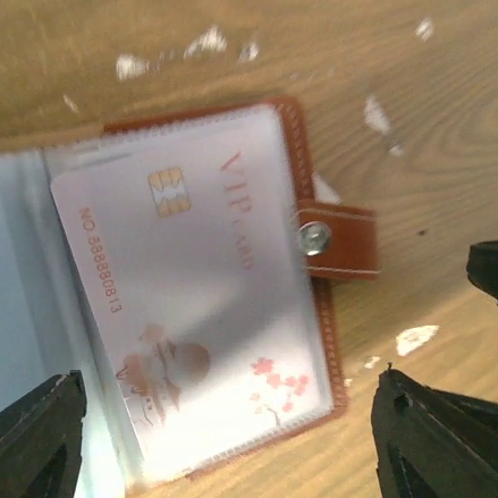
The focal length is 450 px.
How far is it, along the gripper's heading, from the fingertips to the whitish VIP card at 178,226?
Something like 1.4 inches.
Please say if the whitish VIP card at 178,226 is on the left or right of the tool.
That's left.
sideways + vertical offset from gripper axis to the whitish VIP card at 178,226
Go 0.5 inches left and 1.0 inches up.
